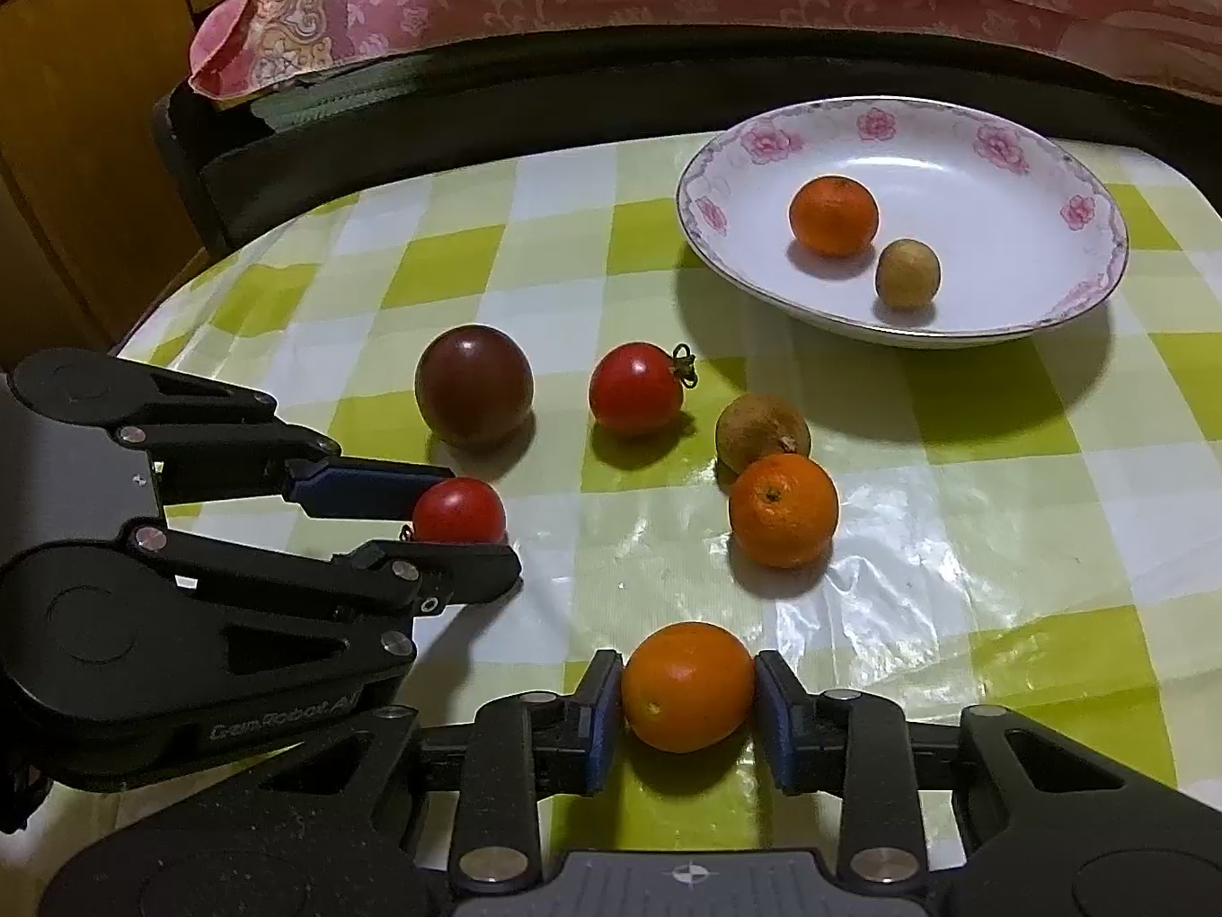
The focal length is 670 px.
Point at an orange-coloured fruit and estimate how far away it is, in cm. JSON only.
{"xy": [687, 687], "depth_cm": 13.1}
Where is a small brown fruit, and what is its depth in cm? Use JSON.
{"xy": [907, 277], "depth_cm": 21.7}
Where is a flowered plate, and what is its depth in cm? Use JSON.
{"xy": [1022, 227], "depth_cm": 25.1}
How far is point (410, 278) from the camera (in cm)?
29.6
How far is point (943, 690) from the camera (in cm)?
16.4
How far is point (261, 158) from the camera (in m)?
0.345
